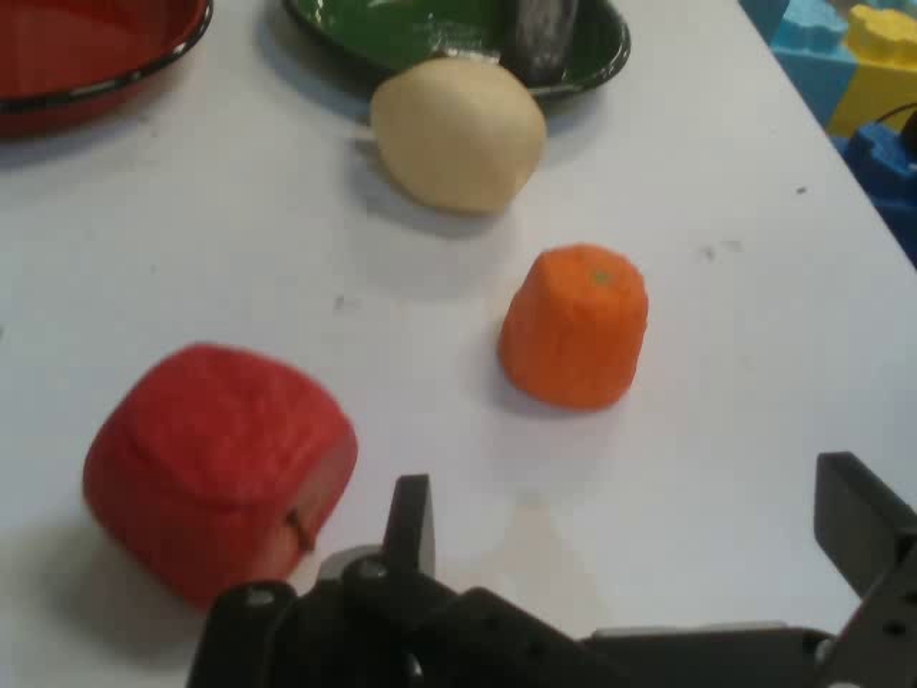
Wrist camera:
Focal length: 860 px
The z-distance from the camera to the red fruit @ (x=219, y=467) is 23.2 centimetres.
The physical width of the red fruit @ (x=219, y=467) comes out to 7.3 centimetres.
